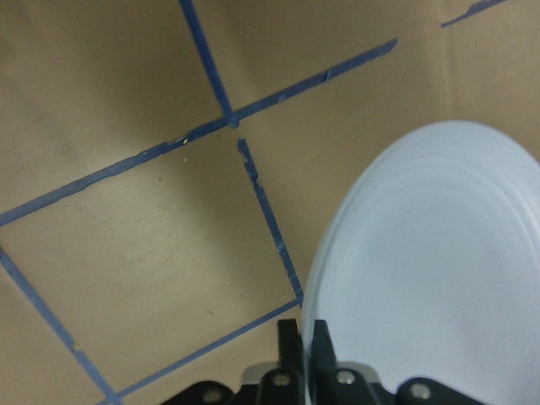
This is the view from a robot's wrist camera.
**Question:** What distance separates the point at <134, 382> from the camera (cm)?
**Answer:** 39.5 centimeters

**Question:** From this vantage point, how far off is the point at <273, 307> (cm)?
**Answer:** 42.2 centimeters

**Question:** What distance is the point at <502, 247> from the camera at (cm)?
**Answer:** 22.7 centimeters

**Question:** Where along the depth axis is the point at <28, 221>, counting from the camera (cm)?
**Answer:** 31.5 centimeters

**Question:** More than 39 centimeters between the camera and the point at <443, 326>? (yes/no)
**Answer:** no

